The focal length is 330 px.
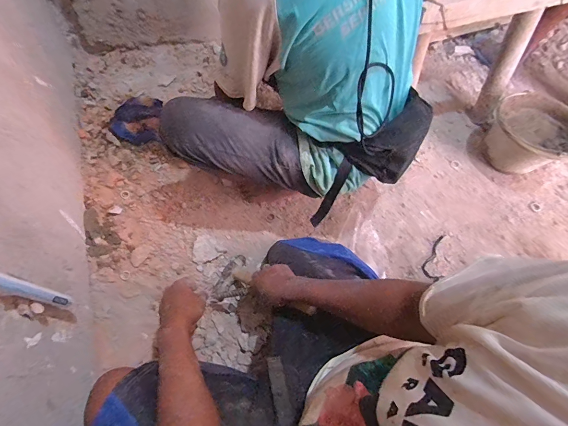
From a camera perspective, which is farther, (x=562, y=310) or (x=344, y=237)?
(x=344, y=237)

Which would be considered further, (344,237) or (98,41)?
(98,41)

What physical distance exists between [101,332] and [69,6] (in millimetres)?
988

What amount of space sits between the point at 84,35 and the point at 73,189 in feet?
1.980

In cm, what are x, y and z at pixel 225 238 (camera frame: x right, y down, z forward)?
(-16.8, 7.1, 91.2)

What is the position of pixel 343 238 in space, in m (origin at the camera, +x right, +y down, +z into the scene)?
(0.165, 0.071, 0.933)

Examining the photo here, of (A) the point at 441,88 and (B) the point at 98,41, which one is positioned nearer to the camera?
(B) the point at 98,41

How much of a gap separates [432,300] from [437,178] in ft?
2.585

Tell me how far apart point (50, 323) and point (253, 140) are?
0.503m

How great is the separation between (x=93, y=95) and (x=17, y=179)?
0.624m

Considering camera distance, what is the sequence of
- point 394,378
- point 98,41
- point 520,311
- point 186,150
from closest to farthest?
point 520,311
point 394,378
point 186,150
point 98,41

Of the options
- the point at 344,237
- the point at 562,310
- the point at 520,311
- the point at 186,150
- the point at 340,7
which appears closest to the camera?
the point at 562,310

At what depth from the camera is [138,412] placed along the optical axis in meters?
0.450

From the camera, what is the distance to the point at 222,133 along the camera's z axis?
2.100 ft

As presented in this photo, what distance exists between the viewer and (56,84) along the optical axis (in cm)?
89.1

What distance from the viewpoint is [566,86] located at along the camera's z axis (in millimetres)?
1381

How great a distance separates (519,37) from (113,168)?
123.3cm

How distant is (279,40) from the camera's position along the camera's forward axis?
1.732 feet

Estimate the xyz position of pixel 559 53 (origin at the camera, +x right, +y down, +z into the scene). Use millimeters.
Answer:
(1154, -674, 1450)

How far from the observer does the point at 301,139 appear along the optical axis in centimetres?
68.5

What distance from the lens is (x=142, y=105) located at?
962 millimetres

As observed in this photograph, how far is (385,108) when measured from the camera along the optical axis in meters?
0.646

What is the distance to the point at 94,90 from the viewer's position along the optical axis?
109.7 centimetres
